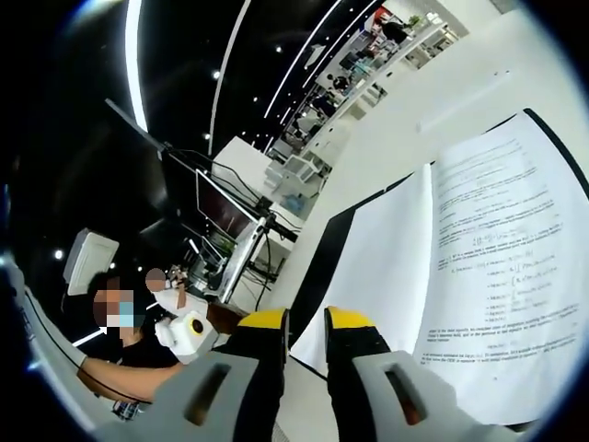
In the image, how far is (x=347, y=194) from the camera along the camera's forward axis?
0.485 meters

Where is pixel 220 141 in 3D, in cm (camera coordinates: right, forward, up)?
(-202.2, 417.8, 206.5)

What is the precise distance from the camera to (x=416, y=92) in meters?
0.438

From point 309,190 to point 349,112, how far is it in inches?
62.89

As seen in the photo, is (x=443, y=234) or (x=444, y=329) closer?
(x=444, y=329)

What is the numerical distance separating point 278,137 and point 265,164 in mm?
1182

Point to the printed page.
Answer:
(506, 258)

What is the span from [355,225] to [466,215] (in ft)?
0.727

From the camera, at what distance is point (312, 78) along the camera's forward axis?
4524 millimetres

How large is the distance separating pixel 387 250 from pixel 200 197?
634 mm

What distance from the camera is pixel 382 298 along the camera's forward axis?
0.189 meters

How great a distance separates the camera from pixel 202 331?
228 mm

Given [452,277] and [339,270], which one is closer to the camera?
[452,277]

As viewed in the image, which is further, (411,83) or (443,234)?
(411,83)

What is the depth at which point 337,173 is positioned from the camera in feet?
2.258

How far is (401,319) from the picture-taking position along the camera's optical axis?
0.489 ft

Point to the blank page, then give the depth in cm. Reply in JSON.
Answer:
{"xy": [386, 267], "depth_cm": 21.3}

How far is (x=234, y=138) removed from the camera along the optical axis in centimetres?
449.3

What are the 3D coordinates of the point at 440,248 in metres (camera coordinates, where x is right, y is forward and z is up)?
(0.133, 0.153, -0.022)
